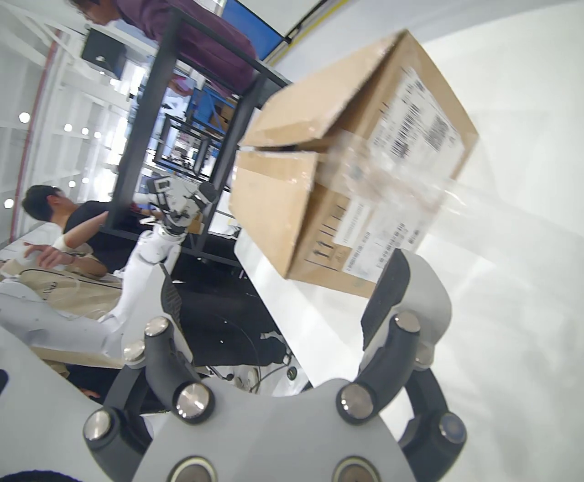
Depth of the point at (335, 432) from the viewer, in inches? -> The point at (335, 432) lies at roughly 2.0 inches from the camera.
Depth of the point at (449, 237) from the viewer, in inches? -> The point at (449, 237) lies at roughly 10.1 inches from the camera.
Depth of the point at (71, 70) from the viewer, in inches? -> The point at (71, 70) lies at roughly 129.3 inches from the camera.
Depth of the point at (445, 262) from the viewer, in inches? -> The point at (445, 262) lies at roughly 10.0 inches from the camera.
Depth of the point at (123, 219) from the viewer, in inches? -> The point at (123, 219) lies at roughly 33.6 inches from the camera.
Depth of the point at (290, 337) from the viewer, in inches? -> The point at (290, 337) lies at roughly 17.9 inches from the camera.
